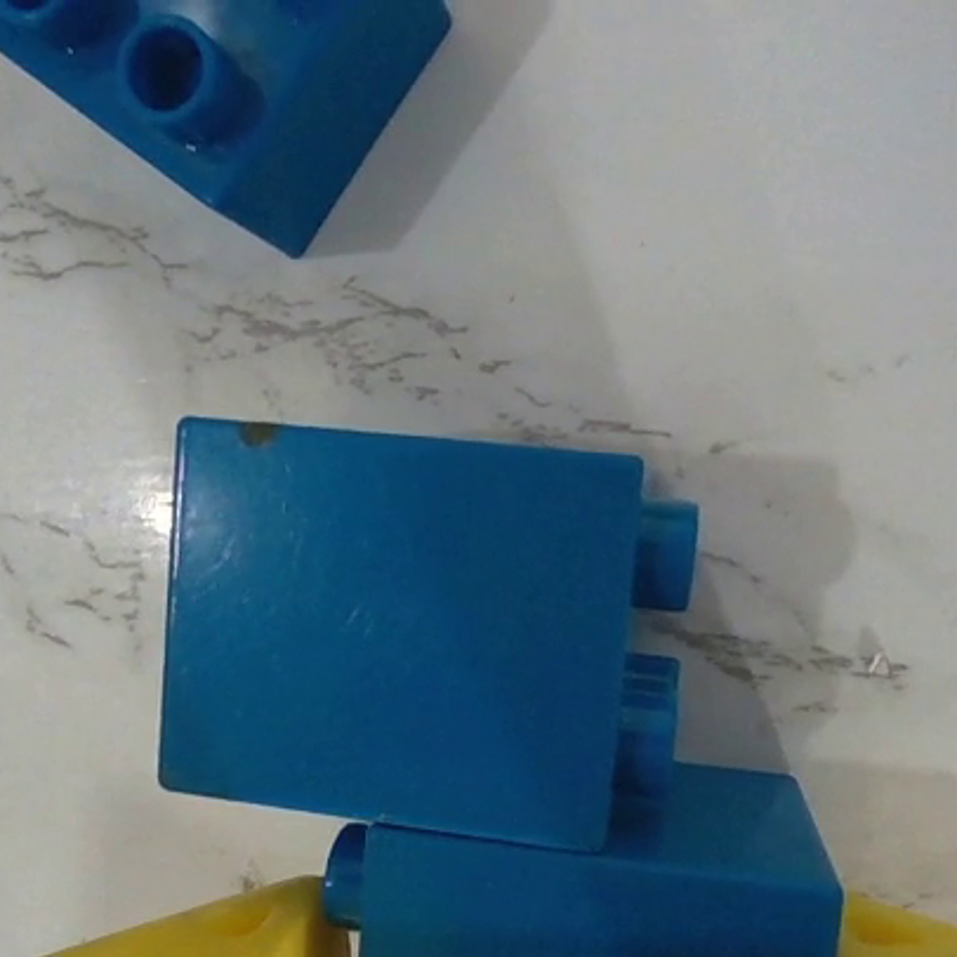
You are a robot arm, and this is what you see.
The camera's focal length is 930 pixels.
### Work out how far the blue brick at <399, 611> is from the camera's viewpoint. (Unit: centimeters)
approximately 7.4 cm

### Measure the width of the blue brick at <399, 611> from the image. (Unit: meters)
approximately 0.031 m

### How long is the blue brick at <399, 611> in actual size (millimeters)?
approximately 48 mm

